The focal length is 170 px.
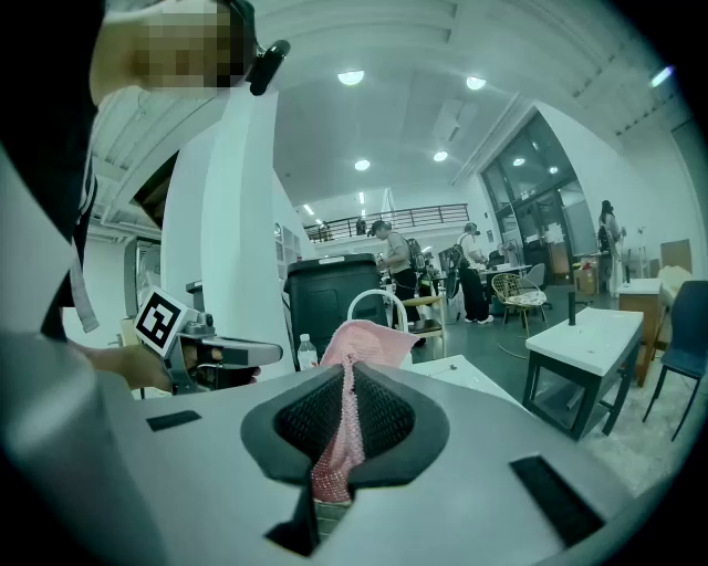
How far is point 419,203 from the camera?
569.3 cm

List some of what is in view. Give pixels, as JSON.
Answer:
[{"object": "pink mesh scrubber", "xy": [361, 342]}]

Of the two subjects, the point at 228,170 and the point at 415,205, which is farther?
the point at 415,205

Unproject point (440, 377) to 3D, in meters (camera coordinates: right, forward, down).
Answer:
(0.323, 0.524, 0.358)

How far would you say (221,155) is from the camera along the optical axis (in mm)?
507

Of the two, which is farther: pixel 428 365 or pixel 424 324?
pixel 424 324

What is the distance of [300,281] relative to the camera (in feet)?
2.892

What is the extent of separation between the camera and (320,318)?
87.5 cm

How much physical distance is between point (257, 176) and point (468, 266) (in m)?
2.829

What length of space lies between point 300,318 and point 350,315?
410 mm

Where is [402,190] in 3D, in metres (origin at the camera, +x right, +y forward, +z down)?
(1.852, 5.763, -3.423)

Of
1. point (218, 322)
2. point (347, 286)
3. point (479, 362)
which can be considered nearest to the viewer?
point (218, 322)

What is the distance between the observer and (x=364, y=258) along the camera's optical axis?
902 millimetres

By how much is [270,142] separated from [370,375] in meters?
1.135

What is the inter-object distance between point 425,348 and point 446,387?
6.984 feet

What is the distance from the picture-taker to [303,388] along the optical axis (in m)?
0.071

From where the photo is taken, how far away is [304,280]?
881 mm

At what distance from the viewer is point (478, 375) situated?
445 mm
